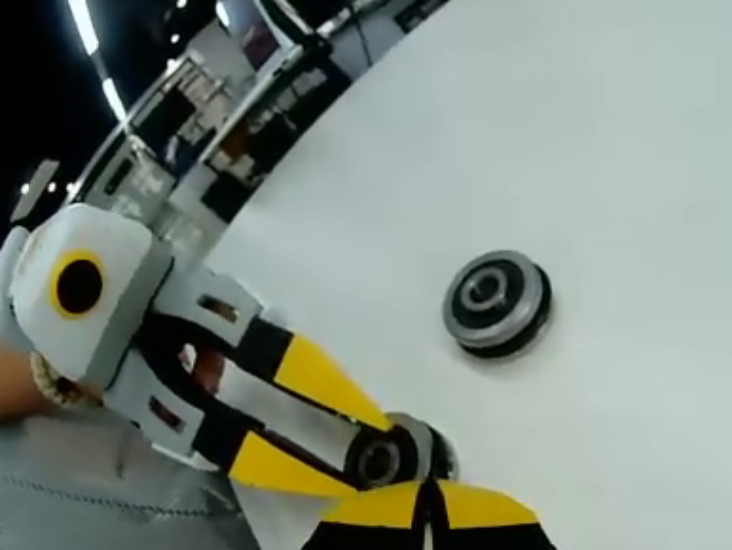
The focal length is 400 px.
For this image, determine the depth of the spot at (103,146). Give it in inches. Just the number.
176.2

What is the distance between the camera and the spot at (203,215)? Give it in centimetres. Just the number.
365.7

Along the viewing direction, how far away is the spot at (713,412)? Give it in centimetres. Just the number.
7.8

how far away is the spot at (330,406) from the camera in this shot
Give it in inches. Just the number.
5.4

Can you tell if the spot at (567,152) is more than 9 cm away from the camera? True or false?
true

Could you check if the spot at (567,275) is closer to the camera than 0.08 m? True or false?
false

